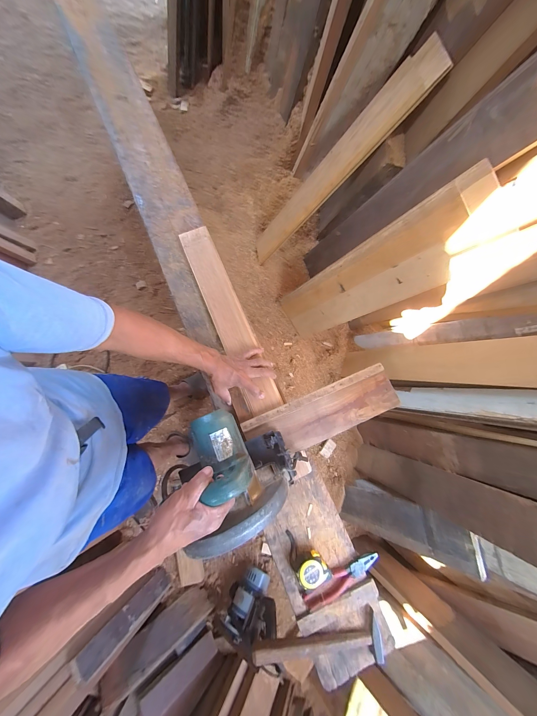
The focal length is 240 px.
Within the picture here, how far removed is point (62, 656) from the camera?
0.745 meters

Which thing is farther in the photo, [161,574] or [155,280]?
[155,280]

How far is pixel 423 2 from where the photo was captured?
1.658 ft

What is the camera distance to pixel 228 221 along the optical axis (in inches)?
41.76

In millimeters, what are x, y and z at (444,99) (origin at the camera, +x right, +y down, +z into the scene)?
(412, -605, 556)

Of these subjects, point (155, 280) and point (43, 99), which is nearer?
point (155, 280)

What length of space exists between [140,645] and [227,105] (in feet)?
8.283

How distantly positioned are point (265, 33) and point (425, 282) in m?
1.386

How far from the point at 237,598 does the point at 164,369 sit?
1030 mm

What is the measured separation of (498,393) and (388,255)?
1.381 ft

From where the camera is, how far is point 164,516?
32.6cm

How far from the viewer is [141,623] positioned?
90.8 centimetres

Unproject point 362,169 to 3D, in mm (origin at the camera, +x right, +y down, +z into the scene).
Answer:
(282, -564, 710)

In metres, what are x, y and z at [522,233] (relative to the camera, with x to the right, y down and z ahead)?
(0.512, -0.253, 0.480)

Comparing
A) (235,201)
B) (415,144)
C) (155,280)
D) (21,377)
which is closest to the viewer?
(21,377)

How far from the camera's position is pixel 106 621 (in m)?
0.844

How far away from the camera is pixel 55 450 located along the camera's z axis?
327mm

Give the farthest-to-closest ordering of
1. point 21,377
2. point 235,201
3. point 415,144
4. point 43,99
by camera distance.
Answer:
point 43,99 > point 235,201 > point 415,144 > point 21,377

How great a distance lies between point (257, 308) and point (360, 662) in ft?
3.429

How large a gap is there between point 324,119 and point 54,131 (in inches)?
75.65

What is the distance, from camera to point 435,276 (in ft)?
1.944

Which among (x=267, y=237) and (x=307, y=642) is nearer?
(x=307, y=642)

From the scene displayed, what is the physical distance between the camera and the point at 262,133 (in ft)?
3.927
